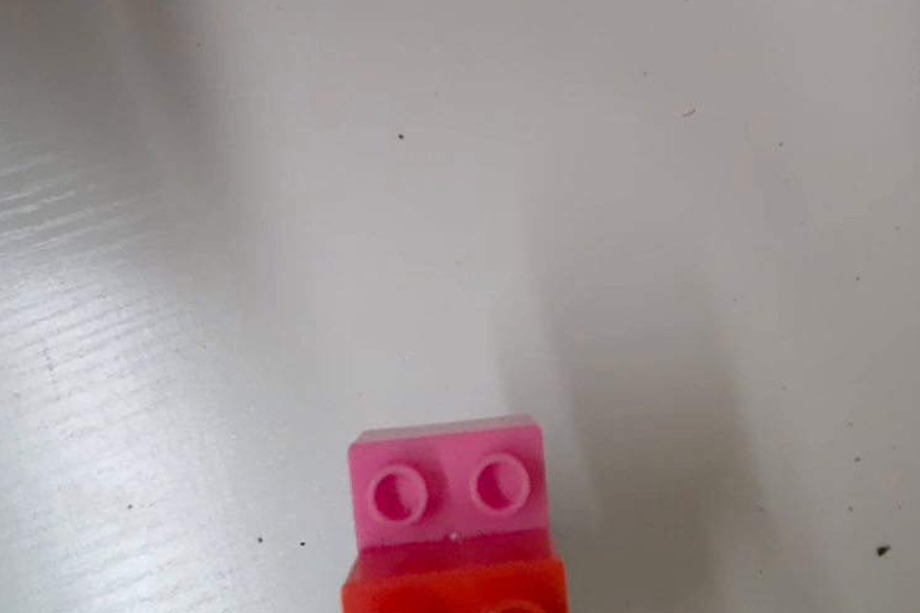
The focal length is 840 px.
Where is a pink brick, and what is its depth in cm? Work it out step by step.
Position in the image: (438, 479)
Edges: (353, 492), (544, 470)
Apparent span = √((544 − 353)² + (492 − 470)²) = 192 px
Actual span ≈ 2.6 cm
Distance = focal length × actual span ÷ apparent span = 840 × 2.6 ÷ 192 = 11.4 cm
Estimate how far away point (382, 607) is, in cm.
10.9
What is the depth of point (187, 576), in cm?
22.9
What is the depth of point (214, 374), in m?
0.225
